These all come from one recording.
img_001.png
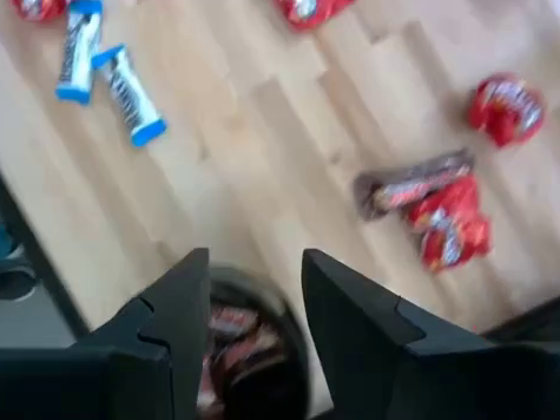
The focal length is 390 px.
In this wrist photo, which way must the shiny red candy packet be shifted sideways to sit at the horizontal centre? Left.
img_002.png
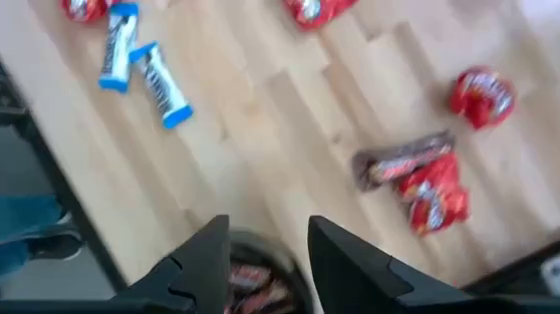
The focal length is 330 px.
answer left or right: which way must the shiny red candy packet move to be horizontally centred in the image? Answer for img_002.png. Left.
